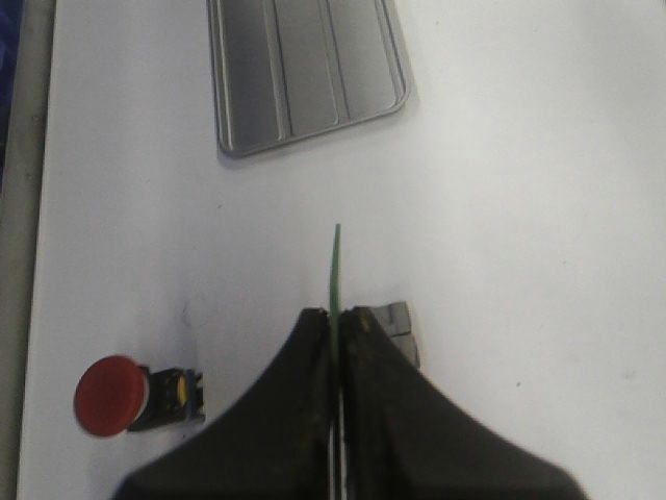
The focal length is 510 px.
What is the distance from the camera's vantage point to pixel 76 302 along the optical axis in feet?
1.217

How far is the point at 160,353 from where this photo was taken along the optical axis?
1.120 feet

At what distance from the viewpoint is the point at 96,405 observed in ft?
0.842

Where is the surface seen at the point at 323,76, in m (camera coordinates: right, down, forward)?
(-0.008, -0.115, 0.391)

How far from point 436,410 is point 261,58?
0.380m

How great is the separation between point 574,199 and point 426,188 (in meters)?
0.090

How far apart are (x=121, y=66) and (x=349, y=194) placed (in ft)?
0.809

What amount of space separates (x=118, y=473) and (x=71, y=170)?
0.235 meters

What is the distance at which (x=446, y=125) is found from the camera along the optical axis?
35.4 cm

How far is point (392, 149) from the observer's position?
1.173 ft

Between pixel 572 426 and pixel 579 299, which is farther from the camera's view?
pixel 579 299

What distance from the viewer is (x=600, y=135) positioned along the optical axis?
0.326 m

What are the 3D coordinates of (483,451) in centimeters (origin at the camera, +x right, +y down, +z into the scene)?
(1.9, 2.8, 6.4)

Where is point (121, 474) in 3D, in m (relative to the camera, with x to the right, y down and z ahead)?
(-0.131, 0.153, 0.318)

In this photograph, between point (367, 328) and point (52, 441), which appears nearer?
point (367, 328)

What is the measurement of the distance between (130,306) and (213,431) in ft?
1.039

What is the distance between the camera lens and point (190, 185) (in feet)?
1.264

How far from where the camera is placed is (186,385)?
0.299 meters

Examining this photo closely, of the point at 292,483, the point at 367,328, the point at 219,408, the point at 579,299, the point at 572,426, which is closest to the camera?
the point at 292,483

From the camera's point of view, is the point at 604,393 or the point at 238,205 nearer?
the point at 604,393

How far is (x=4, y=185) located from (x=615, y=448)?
43.0 centimetres

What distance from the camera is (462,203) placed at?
33.1cm

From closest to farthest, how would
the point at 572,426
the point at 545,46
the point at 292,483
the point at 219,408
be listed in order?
the point at 292,483 → the point at 572,426 → the point at 219,408 → the point at 545,46
